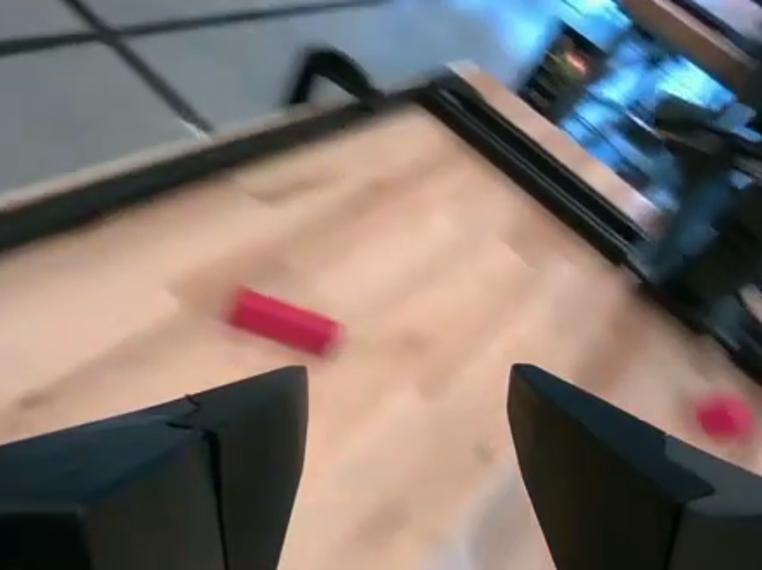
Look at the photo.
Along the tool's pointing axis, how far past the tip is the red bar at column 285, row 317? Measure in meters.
0.247 m
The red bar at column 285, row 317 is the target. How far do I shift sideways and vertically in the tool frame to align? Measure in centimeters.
5.9 cm left, 8.5 cm down
